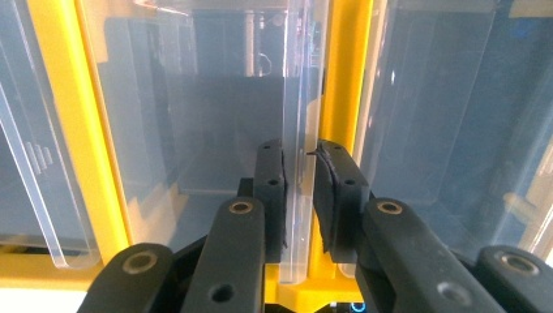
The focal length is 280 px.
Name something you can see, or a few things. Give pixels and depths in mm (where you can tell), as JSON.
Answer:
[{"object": "yellow divider", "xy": [342, 78], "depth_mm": 93}, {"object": "thin clear drawer lip", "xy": [299, 98]}]

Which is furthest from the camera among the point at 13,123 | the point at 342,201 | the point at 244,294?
the point at 13,123

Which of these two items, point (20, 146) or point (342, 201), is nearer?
point (342, 201)

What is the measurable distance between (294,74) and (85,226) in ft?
0.355

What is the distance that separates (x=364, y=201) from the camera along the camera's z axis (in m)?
0.071

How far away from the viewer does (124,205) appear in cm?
10.5

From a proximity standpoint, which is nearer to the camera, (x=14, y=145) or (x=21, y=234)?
(x=14, y=145)

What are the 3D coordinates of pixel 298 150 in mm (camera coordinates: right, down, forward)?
(7, -2, 85)

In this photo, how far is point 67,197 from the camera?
0.366 feet

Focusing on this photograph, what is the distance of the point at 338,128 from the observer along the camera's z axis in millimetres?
89

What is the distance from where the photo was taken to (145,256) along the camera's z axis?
5.9 centimetres

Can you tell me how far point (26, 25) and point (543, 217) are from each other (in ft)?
0.657

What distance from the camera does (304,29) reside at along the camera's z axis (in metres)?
0.075

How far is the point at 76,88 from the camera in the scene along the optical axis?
0.313 ft

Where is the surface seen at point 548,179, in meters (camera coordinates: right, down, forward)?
(0.109, 0.009, 0.113)

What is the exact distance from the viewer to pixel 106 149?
4.11 inches

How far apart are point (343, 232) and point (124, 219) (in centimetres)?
8.2
